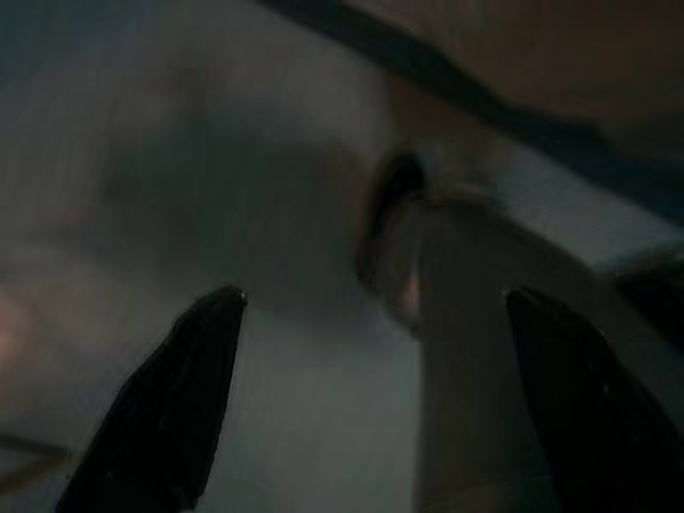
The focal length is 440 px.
I need to know: is point [221, 29] nearer the camera than point [337, 385] is? Answer in JSON.
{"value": true}
Give the depth of point [128, 123] relative to the camera. In millimetres, please. Answer in JSON.
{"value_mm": 559}
How far does point [128, 123] sit from point [221, 29], in millimetres? Answer in JSON.
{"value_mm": 169}
